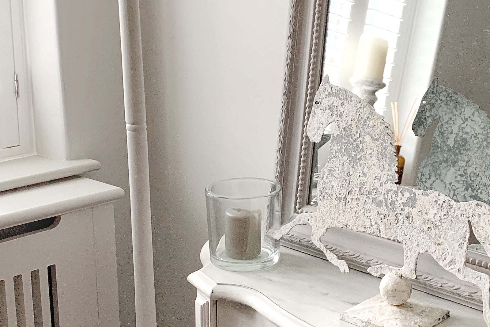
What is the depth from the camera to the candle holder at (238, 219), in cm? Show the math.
Opposite edges: (243, 177), (243, 271)
Physical size parallel to the image plane ≈ 16.7 cm
Apparent size = 271 - 177 = 94 px
Focal length ≈ 930 px
Depth = focal length * physical size / apparent size = 930 * 16.7 / 94 = 165.2 cm
